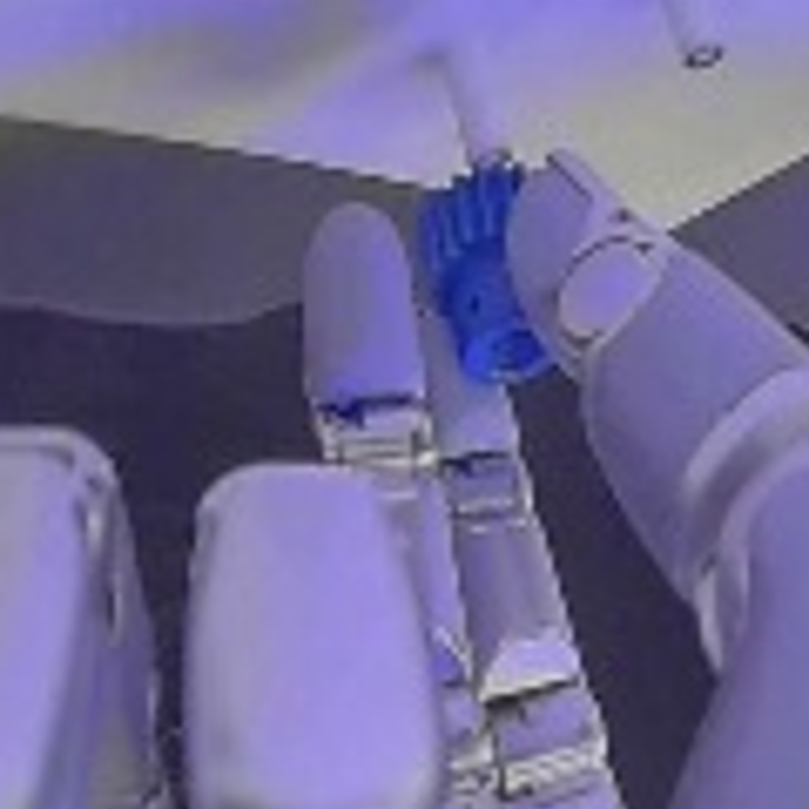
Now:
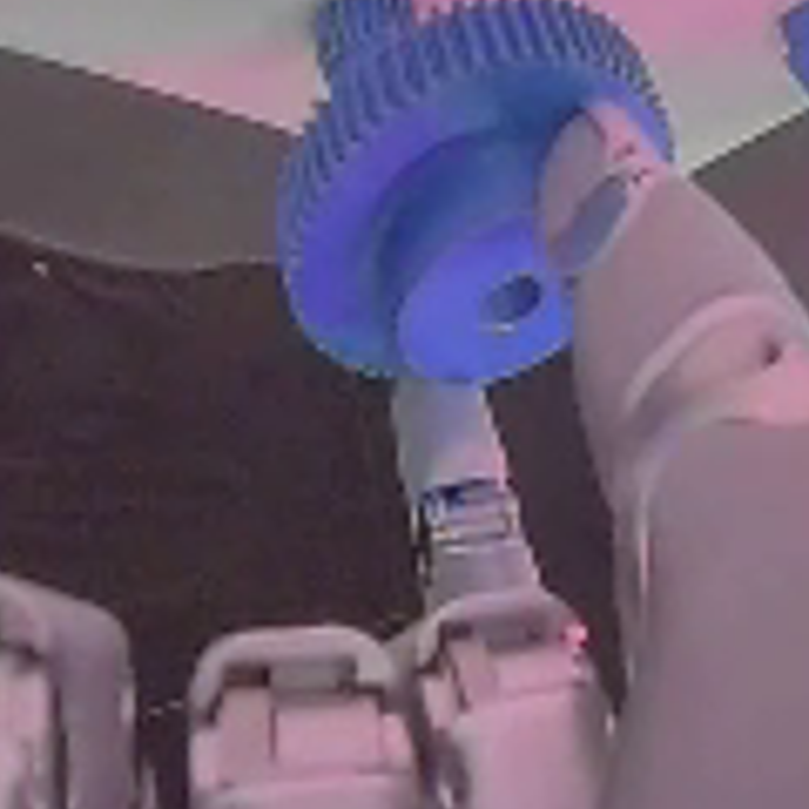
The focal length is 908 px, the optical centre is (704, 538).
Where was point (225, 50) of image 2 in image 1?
[289, 99]
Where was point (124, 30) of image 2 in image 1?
[176, 89]
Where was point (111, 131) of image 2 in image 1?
[154, 195]
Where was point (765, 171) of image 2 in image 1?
out of view
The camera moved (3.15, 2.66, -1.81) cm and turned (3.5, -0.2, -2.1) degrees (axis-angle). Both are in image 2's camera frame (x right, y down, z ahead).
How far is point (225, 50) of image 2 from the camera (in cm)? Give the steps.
Same point in image 1: (289, 99)
Lens distortion: too large to triangulate
Depth ≈ 16.4 cm
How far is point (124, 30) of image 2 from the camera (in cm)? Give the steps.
Same point in image 1: (176, 89)
Lens distortion: too large to triangulate
Depth ≈ 14.5 cm
